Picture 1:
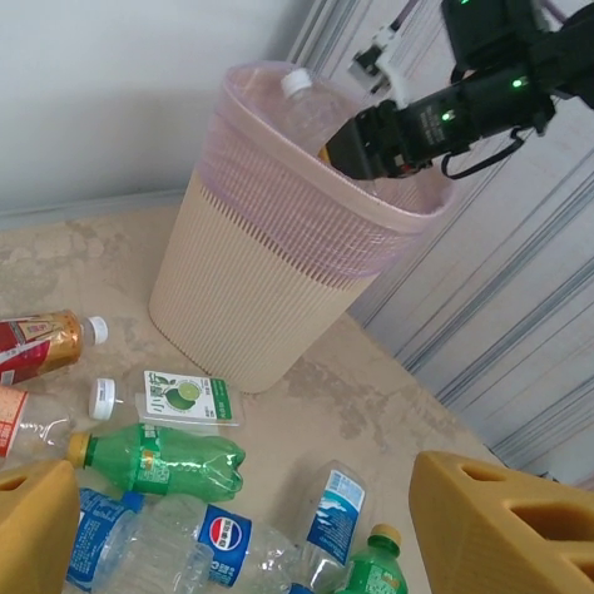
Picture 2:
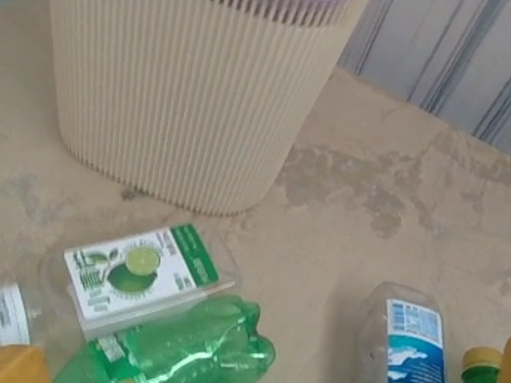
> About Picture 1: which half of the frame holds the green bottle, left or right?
left
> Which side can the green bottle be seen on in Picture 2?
left
